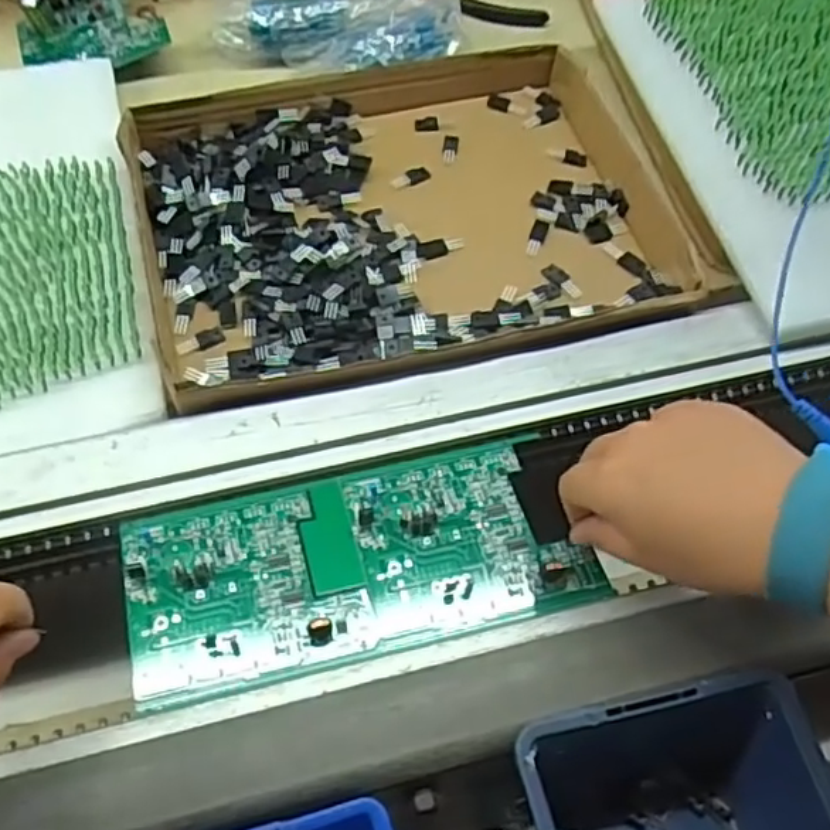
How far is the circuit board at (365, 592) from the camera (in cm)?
37.8
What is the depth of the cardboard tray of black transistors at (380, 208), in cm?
49.2
